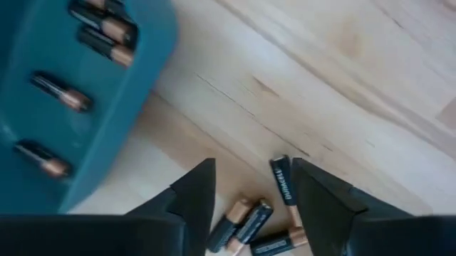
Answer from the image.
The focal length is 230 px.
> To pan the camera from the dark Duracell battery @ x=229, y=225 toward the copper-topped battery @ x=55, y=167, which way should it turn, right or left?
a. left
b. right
a
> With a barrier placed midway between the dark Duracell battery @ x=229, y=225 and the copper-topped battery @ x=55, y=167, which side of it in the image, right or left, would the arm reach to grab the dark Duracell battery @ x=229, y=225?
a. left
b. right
b
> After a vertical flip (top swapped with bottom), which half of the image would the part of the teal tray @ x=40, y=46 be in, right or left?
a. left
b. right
a
